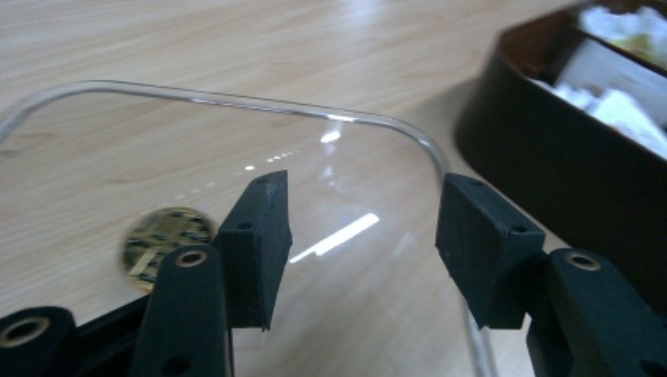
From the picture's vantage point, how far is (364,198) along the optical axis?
18.5cm

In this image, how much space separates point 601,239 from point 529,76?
0.485 ft

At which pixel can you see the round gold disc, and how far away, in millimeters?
[161, 239], 119 millimeters

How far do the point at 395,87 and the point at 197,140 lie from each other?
0.148 meters

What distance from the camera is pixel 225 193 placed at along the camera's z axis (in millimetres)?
176

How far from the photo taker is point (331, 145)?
0.209 metres

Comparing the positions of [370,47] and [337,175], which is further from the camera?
[370,47]

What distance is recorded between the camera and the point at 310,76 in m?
0.254

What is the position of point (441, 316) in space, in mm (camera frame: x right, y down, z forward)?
(47, 56, 149)

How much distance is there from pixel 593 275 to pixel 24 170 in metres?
0.232

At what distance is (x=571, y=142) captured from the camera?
6.26 inches

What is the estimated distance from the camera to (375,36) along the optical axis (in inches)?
12.01

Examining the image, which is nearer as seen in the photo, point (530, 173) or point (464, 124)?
point (530, 173)

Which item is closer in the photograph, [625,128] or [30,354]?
[30,354]

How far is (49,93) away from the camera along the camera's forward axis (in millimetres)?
208

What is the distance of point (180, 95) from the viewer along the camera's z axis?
0.222 meters

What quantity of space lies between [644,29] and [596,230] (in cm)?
17.5

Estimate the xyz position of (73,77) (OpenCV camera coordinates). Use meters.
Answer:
(-0.170, -0.073, 0.221)

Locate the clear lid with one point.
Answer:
(236,101)
